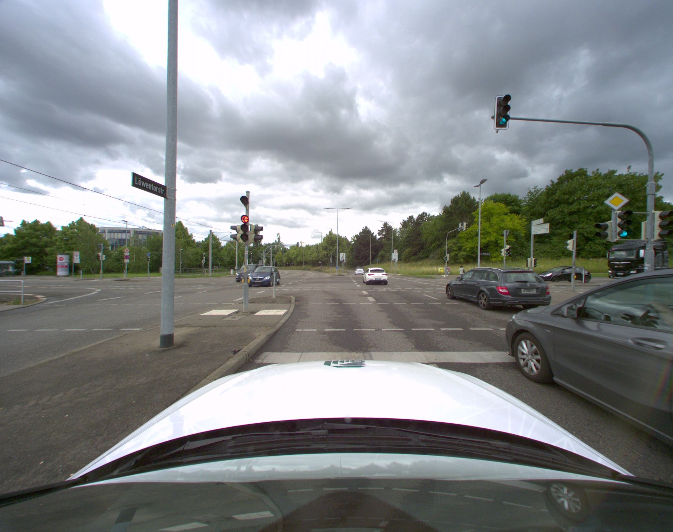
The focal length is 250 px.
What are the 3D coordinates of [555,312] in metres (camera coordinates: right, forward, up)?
(2.63, 3.09, -0.59)

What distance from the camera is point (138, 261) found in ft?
149

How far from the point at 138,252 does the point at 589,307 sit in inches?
2350

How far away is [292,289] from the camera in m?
16.5

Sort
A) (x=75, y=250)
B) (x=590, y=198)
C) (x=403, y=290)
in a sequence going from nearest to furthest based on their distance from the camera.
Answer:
(x=403, y=290) < (x=590, y=198) < (x=75, y=250)

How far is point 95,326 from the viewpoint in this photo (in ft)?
21.5

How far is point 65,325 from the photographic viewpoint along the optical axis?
670 cm

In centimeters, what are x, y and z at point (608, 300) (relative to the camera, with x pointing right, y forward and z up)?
(254, 239, -33)

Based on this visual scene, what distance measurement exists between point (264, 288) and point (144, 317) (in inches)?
402

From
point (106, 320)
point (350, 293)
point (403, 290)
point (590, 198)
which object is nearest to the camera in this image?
point (106, 320)

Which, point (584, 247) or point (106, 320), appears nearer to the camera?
point (106, 320)

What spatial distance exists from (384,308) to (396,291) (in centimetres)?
612

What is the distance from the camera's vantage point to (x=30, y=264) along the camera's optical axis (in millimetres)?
52044

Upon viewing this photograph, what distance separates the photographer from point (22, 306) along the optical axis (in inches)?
394

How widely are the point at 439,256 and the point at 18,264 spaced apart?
285ft

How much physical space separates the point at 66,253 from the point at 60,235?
680 centimetres

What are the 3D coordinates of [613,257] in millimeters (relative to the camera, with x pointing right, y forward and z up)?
(25065, 23171, 671)

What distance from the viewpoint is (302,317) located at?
24.9 feet

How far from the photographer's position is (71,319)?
24.6 feet

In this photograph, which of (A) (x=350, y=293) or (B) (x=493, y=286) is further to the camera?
(A) (x=350, y=293)

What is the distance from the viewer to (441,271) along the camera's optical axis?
37978 millimetres

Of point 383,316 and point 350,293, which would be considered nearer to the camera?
point 383,316

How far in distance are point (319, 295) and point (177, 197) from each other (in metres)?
8.93
